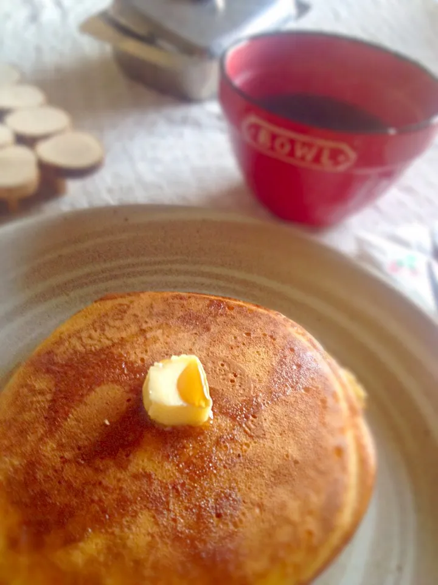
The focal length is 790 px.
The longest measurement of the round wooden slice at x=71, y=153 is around 3.2 centimetres.
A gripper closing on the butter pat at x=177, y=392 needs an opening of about 2.2 centimetres.
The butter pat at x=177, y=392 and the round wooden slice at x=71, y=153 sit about 15.9 centimetres from each other.
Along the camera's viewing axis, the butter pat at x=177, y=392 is 26.4 centimetres out.
